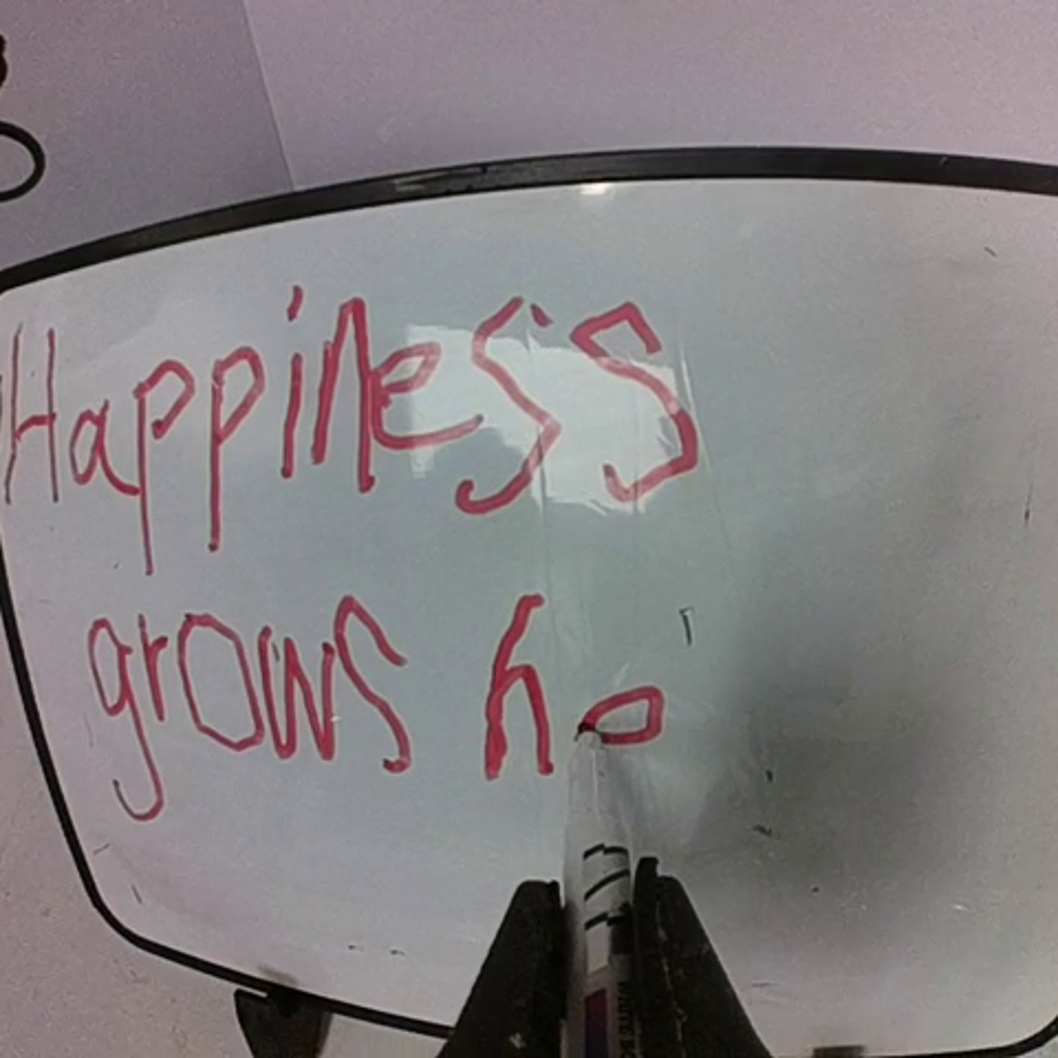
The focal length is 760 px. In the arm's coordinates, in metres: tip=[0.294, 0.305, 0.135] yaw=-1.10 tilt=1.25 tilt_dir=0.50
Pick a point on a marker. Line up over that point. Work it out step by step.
Marker: at (594, 862)
Where the gripper would land: (649, 1033)
Offset right in the picture ≈ -0.002 m
Offset up in the picture ≈ 0.005 m
Picture right, in the arm's axes = (cos(yaw), sin(yaw)) = (cos(-1.10), sin(-1.10)) = (0.454, -0.891)
Picture up, in the arm's axes = (-sin(yaw), cos(yaw)) = (0.891, 0.454)
Move = offset right · picture right + offset up · picture up = -0.002 · (0.454, -0.891) + 0.005 · (0.891, 0.454) = (0.004, 0.004) m
Goal = tip + move = (0.294, 0.305) + (0.004, 0.004) = (0.298, 0.309) m
Distance to move = √(0.004² + 0.004²) = 0.006 m
Lined up before moving (within 0.02 m)? 0.006 < 0.02, so yes
